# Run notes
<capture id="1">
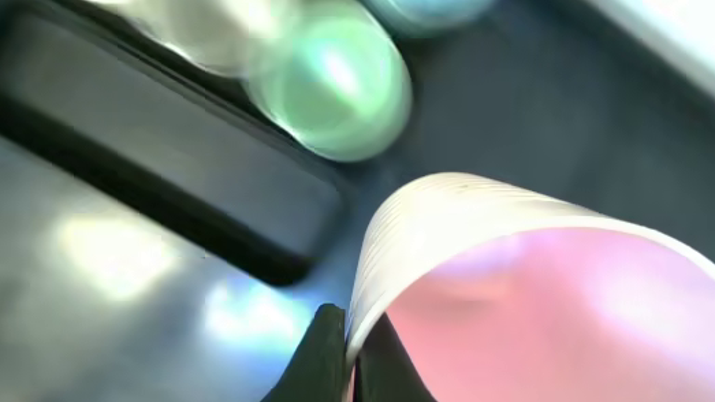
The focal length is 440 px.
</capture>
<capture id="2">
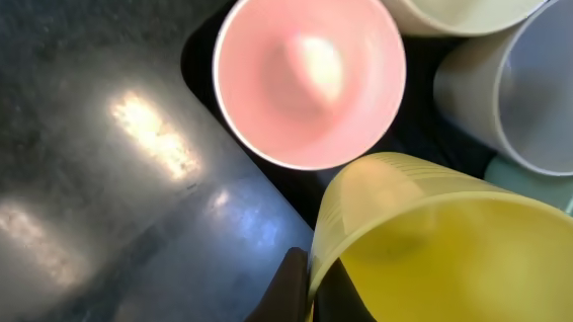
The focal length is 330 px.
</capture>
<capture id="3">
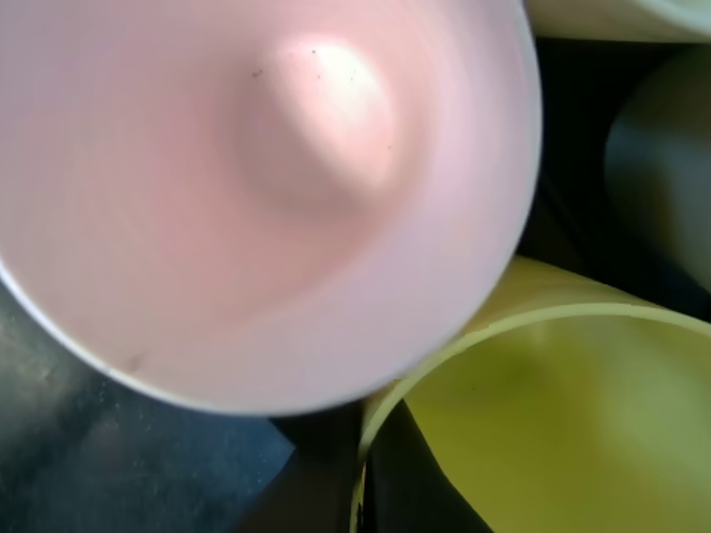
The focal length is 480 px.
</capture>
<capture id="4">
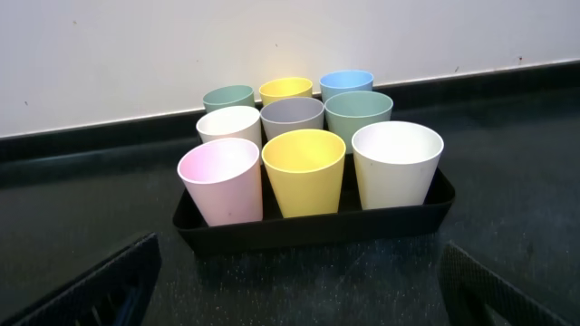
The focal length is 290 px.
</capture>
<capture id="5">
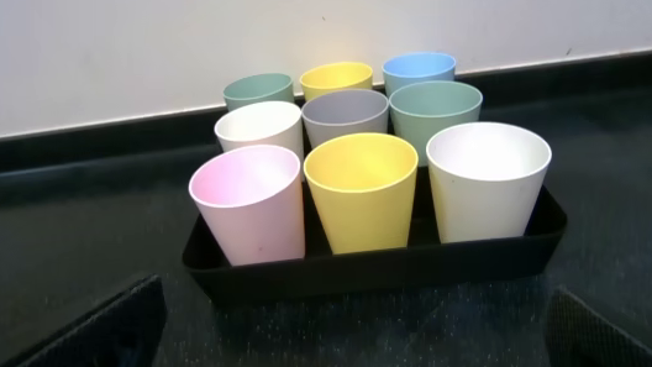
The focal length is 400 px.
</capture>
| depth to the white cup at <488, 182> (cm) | 23.1 |
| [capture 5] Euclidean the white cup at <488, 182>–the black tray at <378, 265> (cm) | 8.8 |
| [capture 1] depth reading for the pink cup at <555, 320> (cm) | 14.7 |
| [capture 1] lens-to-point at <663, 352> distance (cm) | 11.9 |
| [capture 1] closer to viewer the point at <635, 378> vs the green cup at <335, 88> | point at <635, 378> |
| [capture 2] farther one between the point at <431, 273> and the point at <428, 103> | point at <428, 103> |
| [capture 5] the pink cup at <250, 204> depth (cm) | 24.2 |
